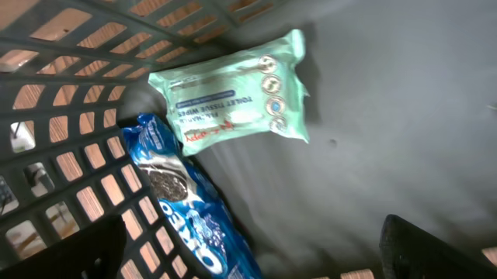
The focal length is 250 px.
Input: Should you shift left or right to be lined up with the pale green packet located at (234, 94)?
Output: left
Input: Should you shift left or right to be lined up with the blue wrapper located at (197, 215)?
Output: left
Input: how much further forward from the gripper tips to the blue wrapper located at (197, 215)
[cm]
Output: about 10.2 cm
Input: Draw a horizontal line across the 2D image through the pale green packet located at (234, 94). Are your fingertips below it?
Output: yes
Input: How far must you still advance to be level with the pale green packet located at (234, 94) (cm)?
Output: about 11.2 cm
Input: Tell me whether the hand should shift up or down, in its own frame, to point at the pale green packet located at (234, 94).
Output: up
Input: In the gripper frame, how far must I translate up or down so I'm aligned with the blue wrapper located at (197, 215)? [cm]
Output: down by 8.8 cm
